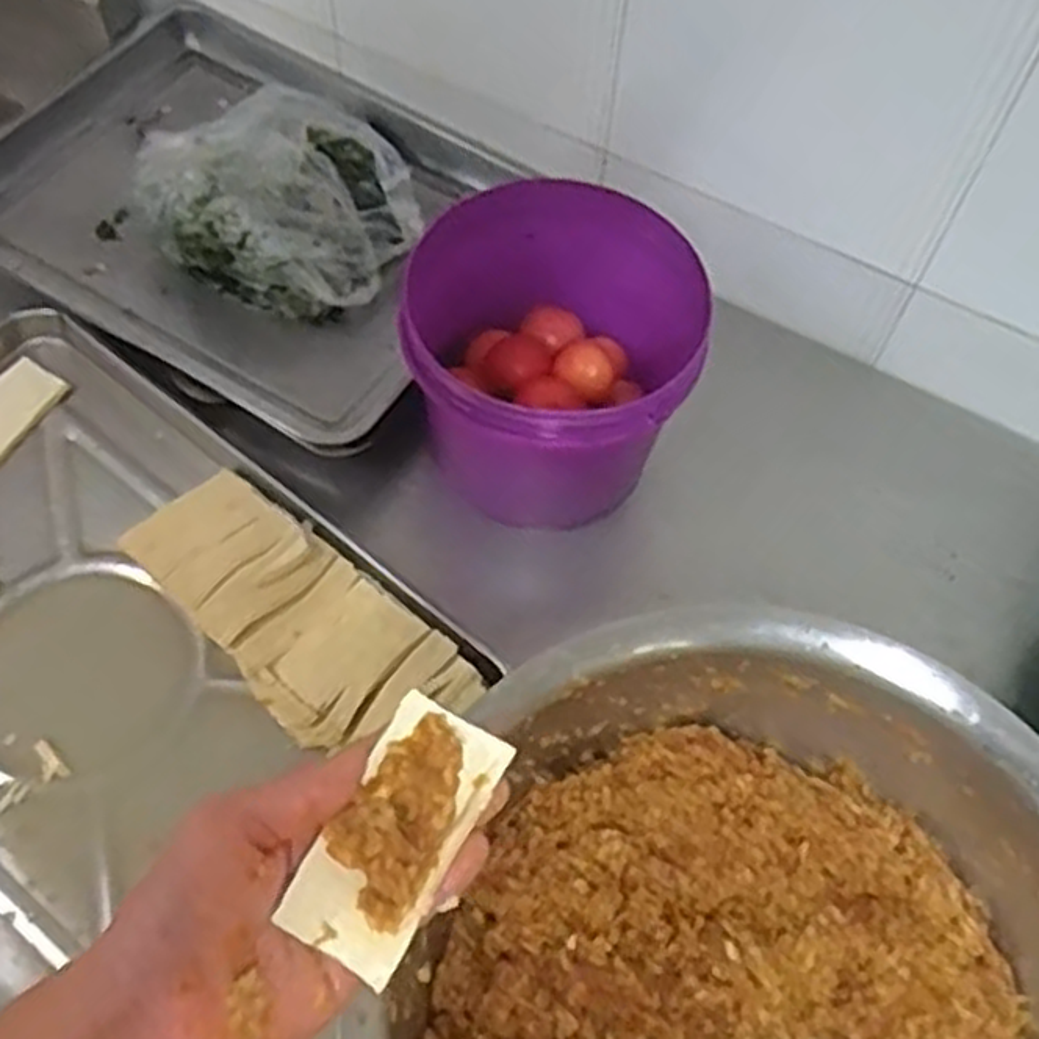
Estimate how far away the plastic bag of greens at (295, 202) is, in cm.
95.1
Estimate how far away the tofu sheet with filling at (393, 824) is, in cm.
44.6
